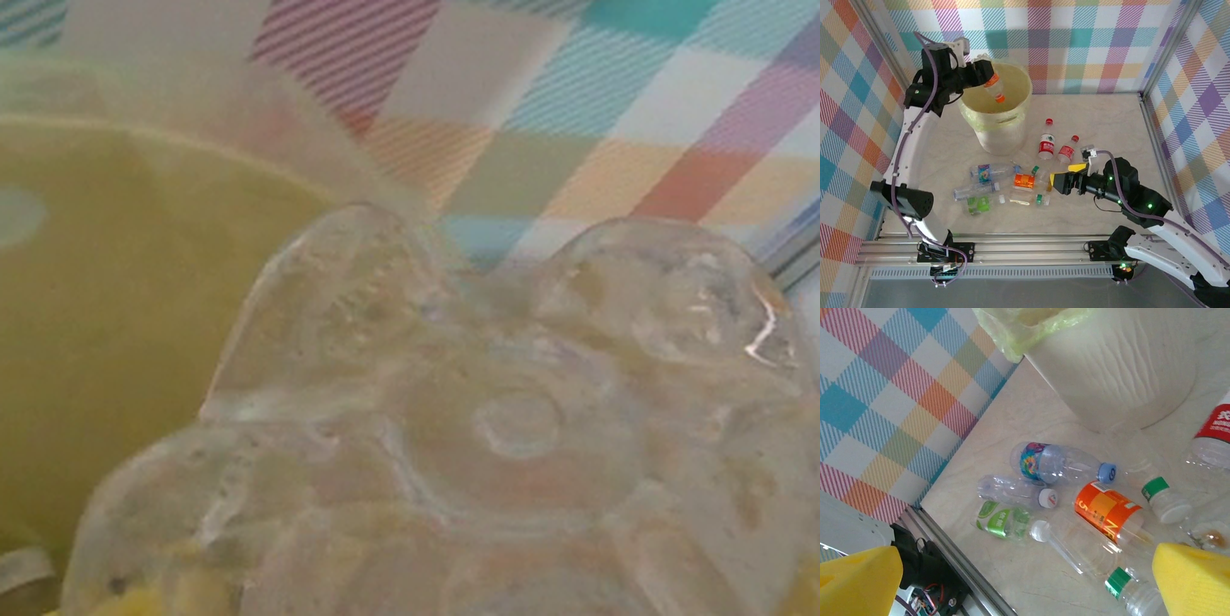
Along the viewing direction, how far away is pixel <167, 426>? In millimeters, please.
372 mm.
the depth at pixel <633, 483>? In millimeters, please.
70 mm.
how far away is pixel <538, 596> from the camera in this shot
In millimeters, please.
62 mm.
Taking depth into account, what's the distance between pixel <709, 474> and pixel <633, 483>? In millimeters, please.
7 mm.
